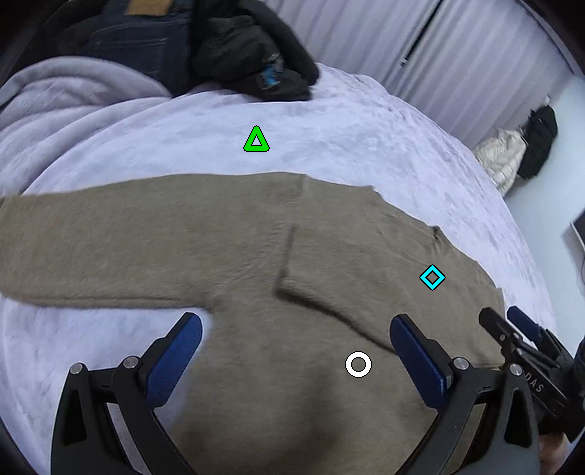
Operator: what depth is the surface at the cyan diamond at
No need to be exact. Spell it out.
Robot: Nine inches
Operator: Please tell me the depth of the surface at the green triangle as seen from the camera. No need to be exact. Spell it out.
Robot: Twelve inches
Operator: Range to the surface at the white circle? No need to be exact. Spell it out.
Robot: Six inches
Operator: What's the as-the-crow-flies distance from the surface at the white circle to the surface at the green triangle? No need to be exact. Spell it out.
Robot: Twelve inches
